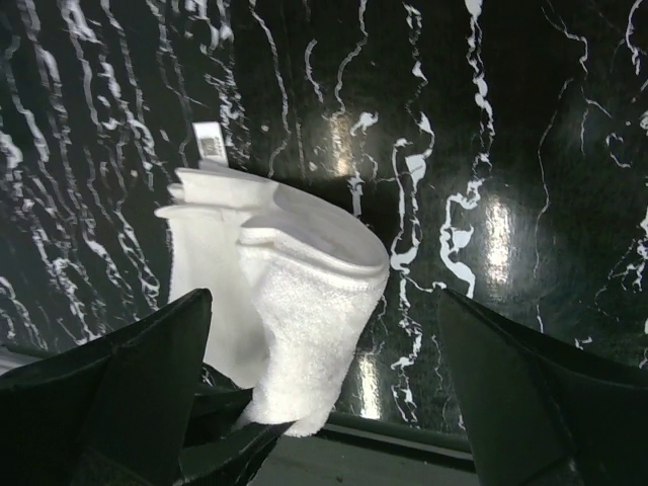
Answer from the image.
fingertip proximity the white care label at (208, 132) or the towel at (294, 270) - The towel.
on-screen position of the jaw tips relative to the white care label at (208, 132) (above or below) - Below.
